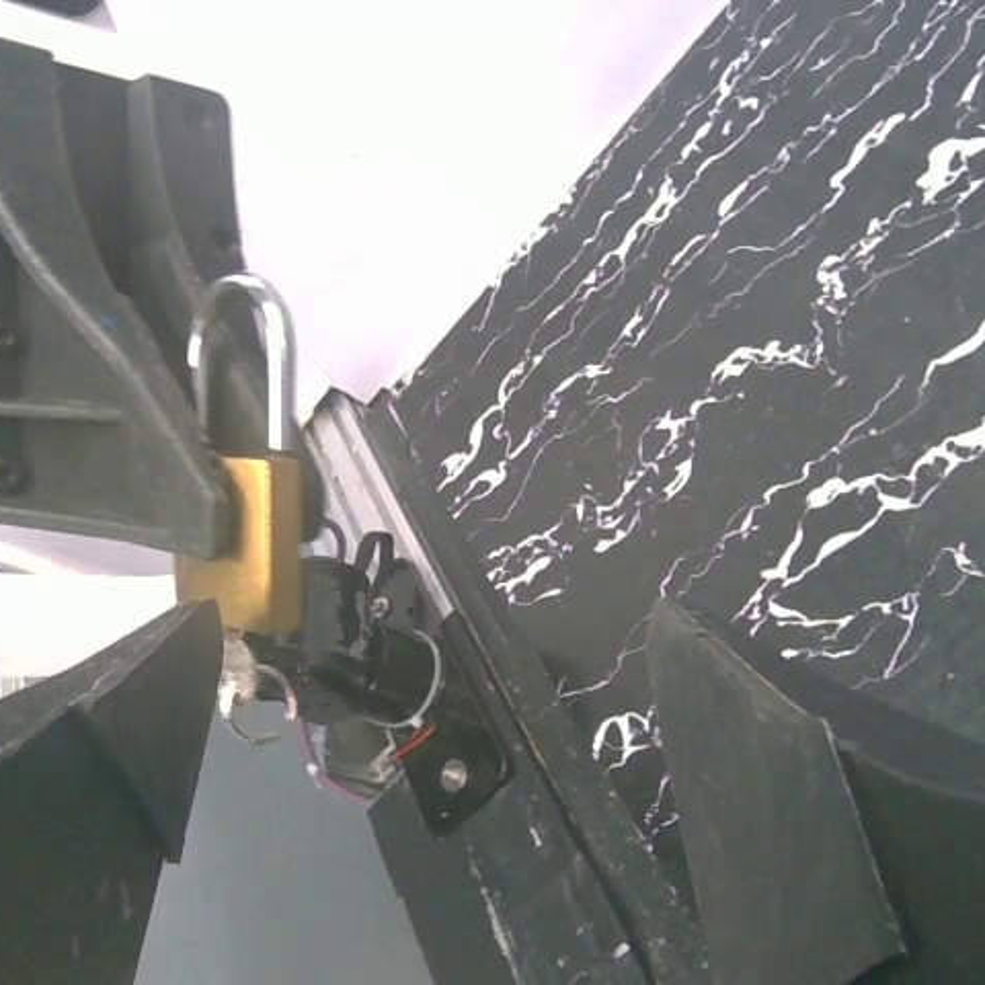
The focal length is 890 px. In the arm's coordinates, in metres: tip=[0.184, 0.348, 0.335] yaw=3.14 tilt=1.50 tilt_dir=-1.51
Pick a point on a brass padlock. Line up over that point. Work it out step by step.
Brass padlock: at (249, 579)
Spot straight below the gripper: (969, 880)
Gap right in the image ≈ -0.022 m
Gap up in the image ≈ 0.007 m
Image right, in the arm's axes = (cos(yaw), sin(yaw)) = (cos(3.14), sin(3.14)) = (-1.000, 0.002)
Image up, in the arm's axes = (-sin(yaw), cos(yaw)) = (-0.002, -1.000)
Move = gap right * image right + gap up * image up = -0.022 * (-1.000, 0.002) + 0.007 * (-0.002, -1.000) = (0.022, -0.007) m
Goal = tip + move = (0.184, 0.348) + (0.022, -0.007) = (0.206, 0.341) m
Distance to move = sqrt(0.022^2 + (-0.007)^2) = 0.023 m
Lined up to begin with (within 0.02 m)? 0.023 >= 0.02, so no
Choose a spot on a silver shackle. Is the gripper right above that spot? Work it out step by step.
Silver shackle: at (273, 317)
Spot straight below the gripper: (969, 880)
Gap right in the image ≈ -0.006 m
Gap up in the image ≈ 0.052 m
Image right, in the arm's axes = (cos(yaw), sin(yaw)) = (cos(3.14), sin(3.14)) = (-1.000, 0.002)
Image up, in the arm's axes = (-sin(yaw), cos(yaw)) = (-0.002, -1.000)
Move = gap right * image right + gap up * image up = -0.006 * (-1.000, 0.002) + 0.052 * (-0.002, -1.000) = (0.006, -0.052) m
Goal = tip + move = (0.184, 0.348) + (0.006, -0.052) = (0.190, 0.296) m
Distance to move = sqrt(0.006^2 + (-0.052)^2) = 0.052 m
Lined up (within 0.02 m)? 0.052 >= 0.02, so no
